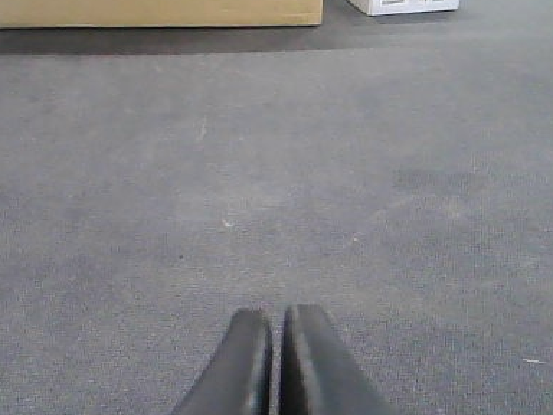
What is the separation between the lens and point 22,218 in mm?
504

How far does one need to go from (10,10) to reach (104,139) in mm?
432

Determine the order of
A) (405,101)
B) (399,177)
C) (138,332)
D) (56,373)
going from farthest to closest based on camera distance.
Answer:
(405,101) > (399,177) > (138,332) > (56,373)

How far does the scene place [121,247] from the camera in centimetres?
46.5

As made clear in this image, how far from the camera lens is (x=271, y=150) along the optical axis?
1.964 feet

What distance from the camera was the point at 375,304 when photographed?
1.332 ft

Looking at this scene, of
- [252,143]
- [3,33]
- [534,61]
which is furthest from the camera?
[3,33]

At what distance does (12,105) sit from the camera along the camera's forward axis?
2.324 ft

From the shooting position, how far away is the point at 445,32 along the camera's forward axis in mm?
930

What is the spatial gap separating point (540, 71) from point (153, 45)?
0.465 m

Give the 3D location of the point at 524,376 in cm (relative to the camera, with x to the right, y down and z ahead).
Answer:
(12.1, 8.3, 35.3)

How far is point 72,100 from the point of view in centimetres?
71.9

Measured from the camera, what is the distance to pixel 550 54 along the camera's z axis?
0.835 metres

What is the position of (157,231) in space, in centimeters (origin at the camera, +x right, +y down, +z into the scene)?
(-8.0, 1.6, 48.4)

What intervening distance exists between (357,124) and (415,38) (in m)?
0.315

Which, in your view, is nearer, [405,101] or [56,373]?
[56,373]

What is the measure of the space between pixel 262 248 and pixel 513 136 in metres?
0.281

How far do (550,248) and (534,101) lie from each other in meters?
0.280

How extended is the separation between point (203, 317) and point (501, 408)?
0.528 feet

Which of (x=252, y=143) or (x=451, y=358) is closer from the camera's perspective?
(x=451, y=358)

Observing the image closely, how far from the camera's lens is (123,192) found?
0.536 m

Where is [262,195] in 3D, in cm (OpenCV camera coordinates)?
(-1.0, -0.9, 52.8)

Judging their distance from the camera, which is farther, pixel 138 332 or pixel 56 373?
pixel 138 332
